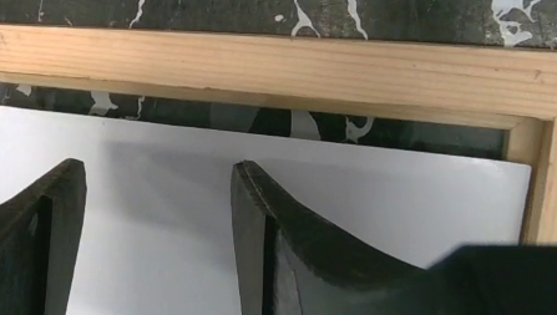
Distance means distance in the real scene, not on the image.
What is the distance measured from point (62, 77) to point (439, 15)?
111mm

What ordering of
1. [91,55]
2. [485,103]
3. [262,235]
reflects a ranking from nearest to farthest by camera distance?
[262,235] < [485,103] < [91,55]

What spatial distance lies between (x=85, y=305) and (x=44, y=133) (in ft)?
0.200

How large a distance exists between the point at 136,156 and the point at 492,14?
106 mm

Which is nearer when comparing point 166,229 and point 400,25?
point 400,25

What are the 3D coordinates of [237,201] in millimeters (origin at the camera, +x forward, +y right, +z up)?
(132, -10, -10)

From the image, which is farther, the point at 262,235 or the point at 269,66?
the point at 269,66

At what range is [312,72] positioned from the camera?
142mm

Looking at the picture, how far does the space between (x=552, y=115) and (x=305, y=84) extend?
0.182 feet

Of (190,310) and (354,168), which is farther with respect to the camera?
(190,310)

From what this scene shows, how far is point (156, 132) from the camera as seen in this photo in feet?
0.530

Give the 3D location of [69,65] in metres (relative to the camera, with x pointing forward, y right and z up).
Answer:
(0.158, -0.065, 0.028)

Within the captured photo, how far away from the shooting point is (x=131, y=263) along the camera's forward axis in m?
0.174

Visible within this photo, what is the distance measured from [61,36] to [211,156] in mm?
60

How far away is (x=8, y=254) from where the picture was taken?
7.9cm

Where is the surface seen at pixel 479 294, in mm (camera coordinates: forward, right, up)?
(37, 12, -8)

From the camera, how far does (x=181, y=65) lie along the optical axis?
14.9cm

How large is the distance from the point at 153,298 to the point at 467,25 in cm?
12.2

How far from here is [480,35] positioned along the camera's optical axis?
14.3 centimetres

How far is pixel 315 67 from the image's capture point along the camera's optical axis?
141 mm

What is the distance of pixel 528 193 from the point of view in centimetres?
14.4

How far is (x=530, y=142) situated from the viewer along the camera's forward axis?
5.58 inches

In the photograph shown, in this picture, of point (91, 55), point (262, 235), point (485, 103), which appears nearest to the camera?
point (262, 235)
